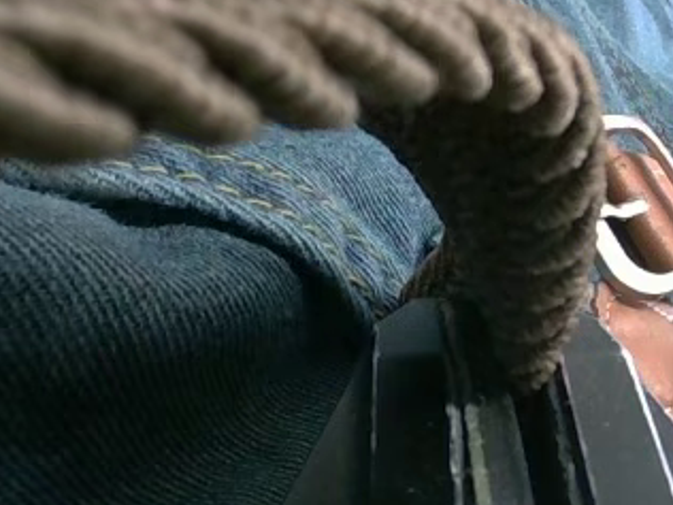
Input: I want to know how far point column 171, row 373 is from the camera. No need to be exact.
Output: 8 centimeters.
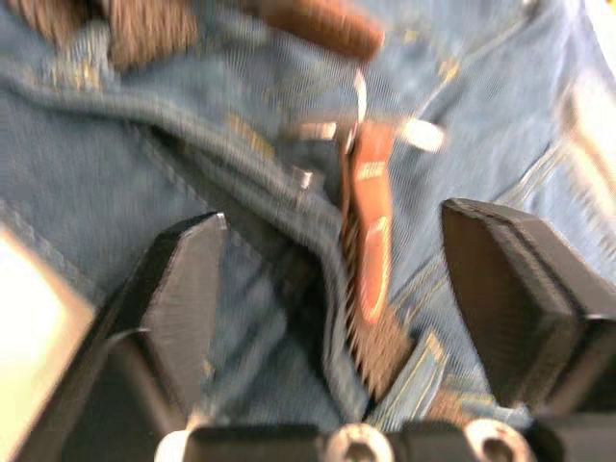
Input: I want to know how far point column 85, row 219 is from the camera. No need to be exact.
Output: 10 centimeters.
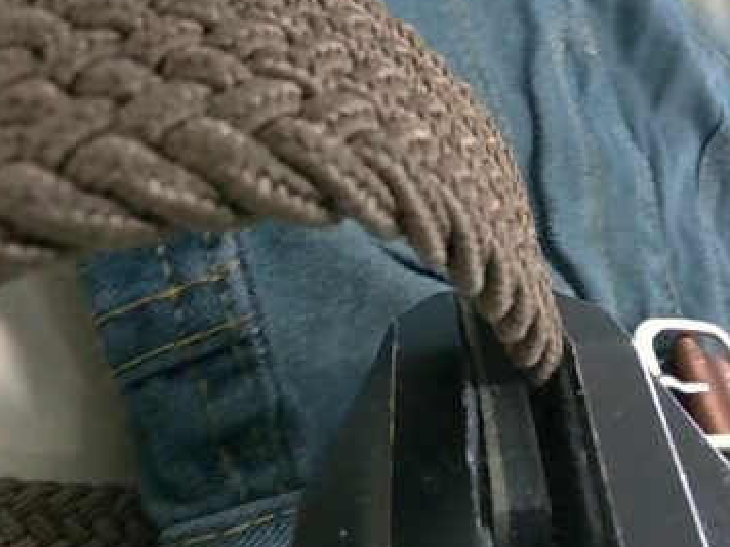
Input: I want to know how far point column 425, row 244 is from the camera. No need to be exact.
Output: 6 centimeters.
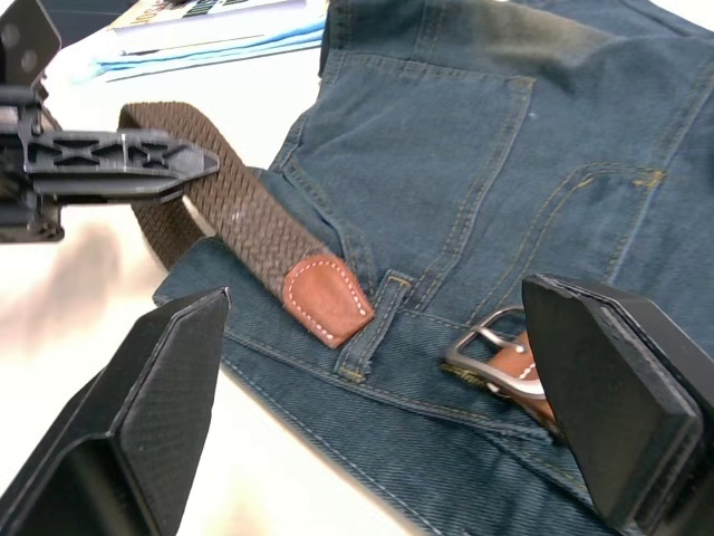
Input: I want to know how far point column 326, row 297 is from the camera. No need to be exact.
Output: 20 centimeters.
